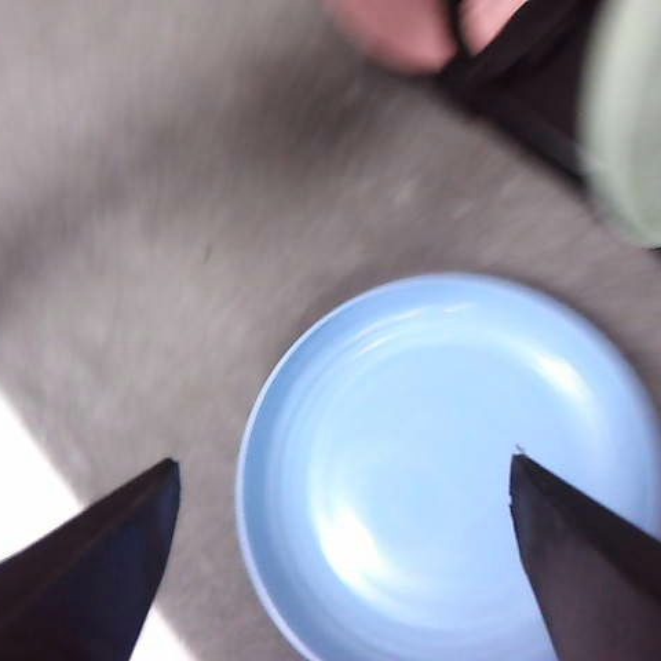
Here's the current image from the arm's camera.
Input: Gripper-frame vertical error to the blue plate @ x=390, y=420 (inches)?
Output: In the gripper's own frame, the vertical correction needed to align with the blue plate @ x=390, y=420 is 3.5 in down.
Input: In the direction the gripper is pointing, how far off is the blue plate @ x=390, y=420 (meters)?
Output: The forward offset of the blue plate @ x=390, y=420 from the gripper's fingertips along the gripper's axis is 0.179 m.
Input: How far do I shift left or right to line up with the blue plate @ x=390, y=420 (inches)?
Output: The sideways correction needed to align the end effector with the blue plate @ x=390, y=420 is 0.9 in right.
